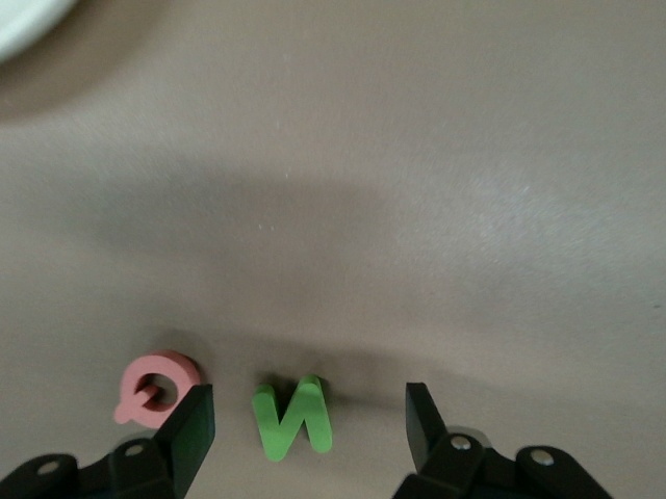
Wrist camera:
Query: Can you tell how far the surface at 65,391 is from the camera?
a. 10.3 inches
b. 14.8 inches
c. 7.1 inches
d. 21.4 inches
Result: c.
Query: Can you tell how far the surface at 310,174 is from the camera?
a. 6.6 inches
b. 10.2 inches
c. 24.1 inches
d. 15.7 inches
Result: a.
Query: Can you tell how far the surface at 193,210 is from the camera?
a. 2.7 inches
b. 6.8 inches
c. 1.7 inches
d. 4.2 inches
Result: b.
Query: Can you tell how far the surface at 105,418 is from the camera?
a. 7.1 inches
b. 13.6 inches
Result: a.
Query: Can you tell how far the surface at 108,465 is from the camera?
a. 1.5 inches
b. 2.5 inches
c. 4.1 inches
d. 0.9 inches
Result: c.
